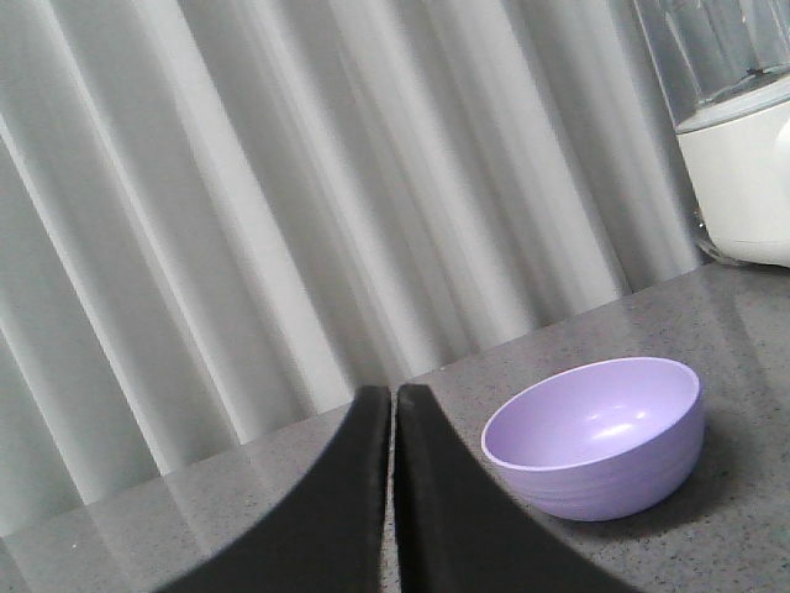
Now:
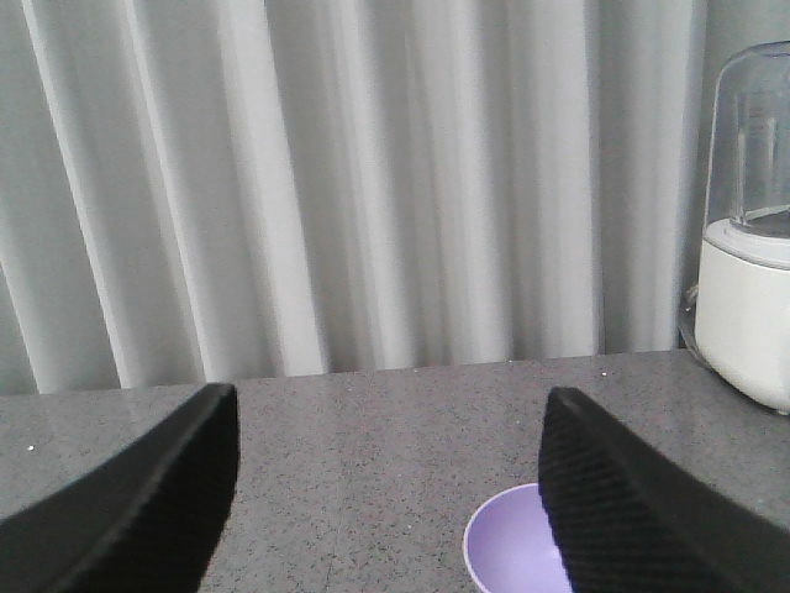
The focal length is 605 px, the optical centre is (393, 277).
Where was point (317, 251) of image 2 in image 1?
[314, 278]
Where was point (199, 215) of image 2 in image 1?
[195, 278]
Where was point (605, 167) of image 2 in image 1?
[565, 115]
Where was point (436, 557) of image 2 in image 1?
hidden
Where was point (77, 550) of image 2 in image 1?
on the gripper
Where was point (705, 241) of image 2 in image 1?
[679, 135]
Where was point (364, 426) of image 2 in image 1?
hidden
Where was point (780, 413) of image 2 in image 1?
out of view
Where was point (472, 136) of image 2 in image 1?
[424, 121]
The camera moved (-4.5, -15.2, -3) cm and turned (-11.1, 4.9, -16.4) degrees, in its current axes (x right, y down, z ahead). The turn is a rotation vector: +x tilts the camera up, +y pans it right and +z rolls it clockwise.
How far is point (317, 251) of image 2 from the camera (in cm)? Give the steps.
Same point in image 1: (314, 278)
Lens distortion: small
Corrected for the turn = (314, 278) rotated by (11.1, -4.9, 16.4) degrees = (279, 129)
Shift in y = 129 − 251 = -122 px
Pixels from centre = 129 − 277 = -148 px
Depth = (focal length × move down − pixels from centre × move ahead) ÷ shift = (605 × (-15.2) − (-148) × (-3)) ÷ (-122) = (-9196 − 444) ÷ (-122) = -9640 ÷ (-122) = 79.0 cm
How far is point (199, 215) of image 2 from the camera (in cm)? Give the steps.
Same point in image 1: (195, 278)
Lens distortion: small
Corrected for the turn = (195, 278) rotated by (11.1, -4.9, 16.4) degrees = (156, 91)
Shift in y = 91 − 215 = -124 px
Pixels from centre = 91 − 277 = -186 px
Depth = (focal length × move down − pixels from centre × move ahead) ÷ shift = (605 × (-15.2) − (-186) × (-3)) ÷ (-124) = (-9196 − 558) ÷ (-124) = -9754 ÷ (-124) = 78.7 cm
